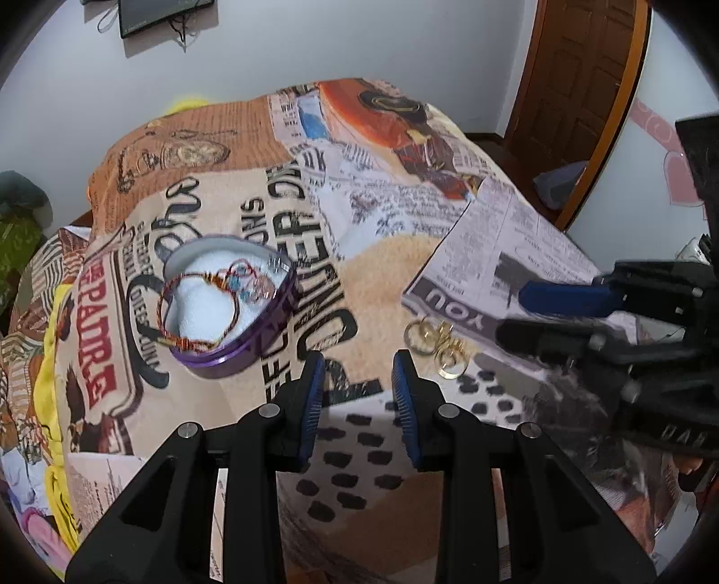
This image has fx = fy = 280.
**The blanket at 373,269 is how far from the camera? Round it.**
~0.19 m.

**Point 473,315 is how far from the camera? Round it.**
~0.17 m.

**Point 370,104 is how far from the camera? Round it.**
~0.51 m.

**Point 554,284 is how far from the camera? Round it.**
~0.12 m.

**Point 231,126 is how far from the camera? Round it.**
~0.47 m.

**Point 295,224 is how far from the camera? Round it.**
~0.24 m.

